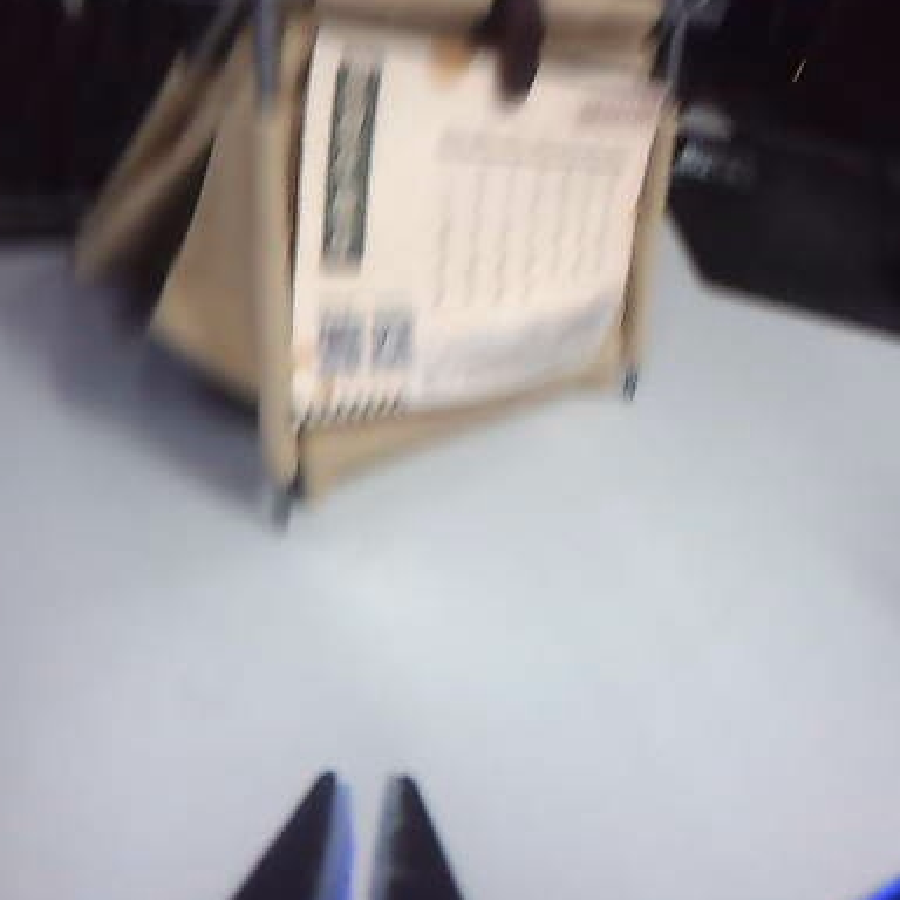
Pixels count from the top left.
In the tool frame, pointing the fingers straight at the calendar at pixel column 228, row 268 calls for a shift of 0.064 m left and 0.047 m down.
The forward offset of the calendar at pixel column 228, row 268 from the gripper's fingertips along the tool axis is 0.222 m.
